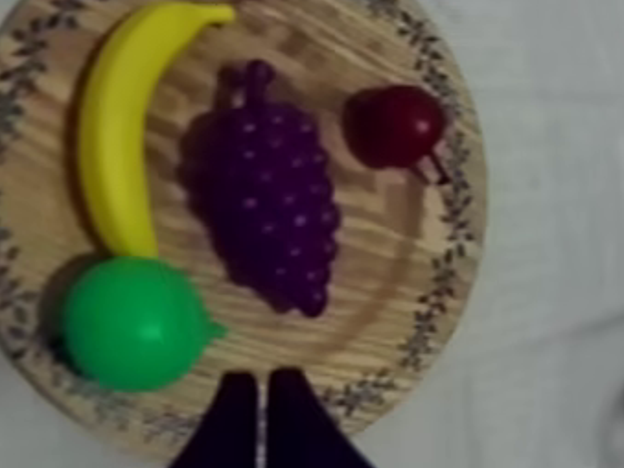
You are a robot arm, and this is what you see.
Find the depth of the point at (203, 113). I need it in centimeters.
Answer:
39.8
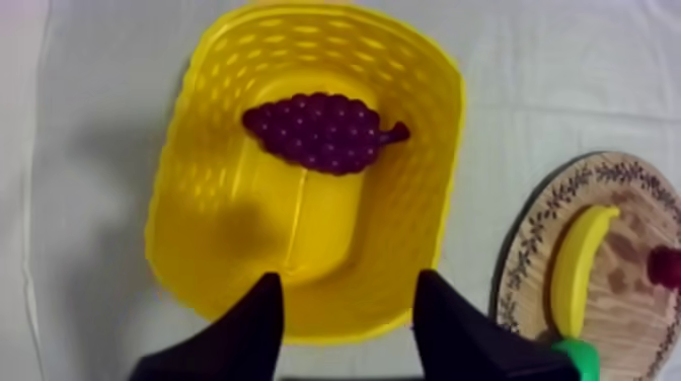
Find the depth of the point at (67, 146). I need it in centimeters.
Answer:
34.8
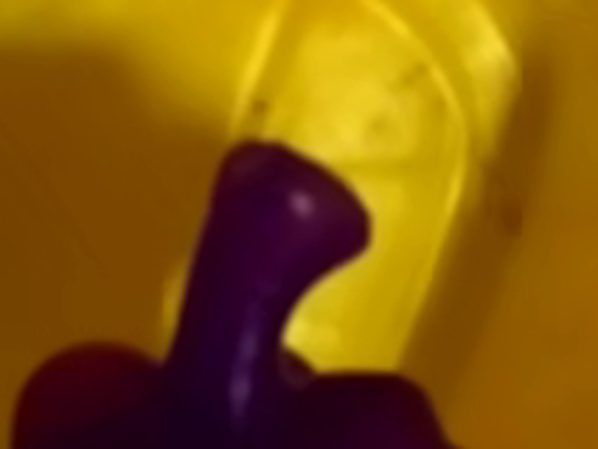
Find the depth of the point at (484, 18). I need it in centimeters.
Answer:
23.1
